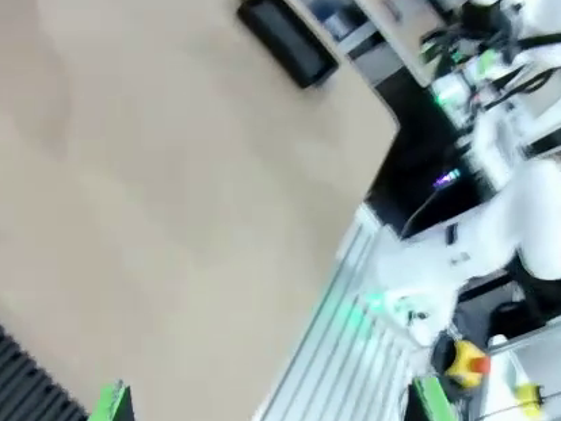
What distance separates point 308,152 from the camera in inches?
27.49

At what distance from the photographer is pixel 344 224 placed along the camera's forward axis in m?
0.68

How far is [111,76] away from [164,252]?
204 mm

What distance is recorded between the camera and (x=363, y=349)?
82.6cm

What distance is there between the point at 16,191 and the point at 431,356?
85.0 centimetres

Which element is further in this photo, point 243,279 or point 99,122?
point 243,279

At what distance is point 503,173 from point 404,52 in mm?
679

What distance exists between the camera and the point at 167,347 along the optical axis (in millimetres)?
397

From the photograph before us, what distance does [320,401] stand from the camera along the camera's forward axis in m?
0.70

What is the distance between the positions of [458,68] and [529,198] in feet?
4.20

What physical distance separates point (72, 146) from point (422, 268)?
67.9cm

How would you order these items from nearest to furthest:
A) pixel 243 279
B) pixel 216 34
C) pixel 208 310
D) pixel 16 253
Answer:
pixel 16 253 < pixel 208 310 < pixel 243 279 < pixel 216 34

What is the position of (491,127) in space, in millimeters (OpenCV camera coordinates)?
(984, -401, 2142)

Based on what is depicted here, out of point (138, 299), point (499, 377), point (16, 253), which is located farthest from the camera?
point (499, 377)

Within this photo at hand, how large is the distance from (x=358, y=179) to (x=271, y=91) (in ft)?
0.63

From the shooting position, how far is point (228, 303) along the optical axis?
46.8 centimetres

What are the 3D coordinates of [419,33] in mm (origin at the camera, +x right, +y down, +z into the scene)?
(617, -801, 2046)

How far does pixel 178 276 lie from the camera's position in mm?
439

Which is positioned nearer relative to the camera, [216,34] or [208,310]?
[208,310]

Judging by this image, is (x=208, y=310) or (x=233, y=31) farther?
(x=233, y=31)

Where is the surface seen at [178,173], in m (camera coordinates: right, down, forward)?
(-0.105, -0.039, 0.498)

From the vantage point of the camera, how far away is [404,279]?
2.952 feet

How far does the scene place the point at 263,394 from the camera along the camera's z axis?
1.461 feet
